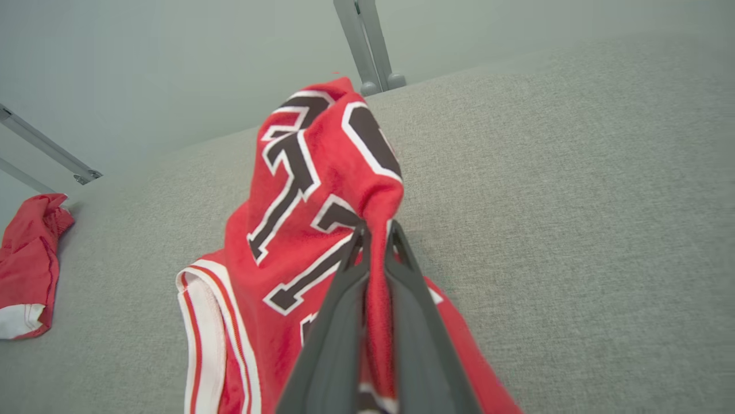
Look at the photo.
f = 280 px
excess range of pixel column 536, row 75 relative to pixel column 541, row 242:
112 millimetres
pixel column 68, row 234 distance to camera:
398 millimetres
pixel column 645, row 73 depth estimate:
256 millimetres
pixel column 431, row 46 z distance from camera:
588 millimetres
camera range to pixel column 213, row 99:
696 millimetres
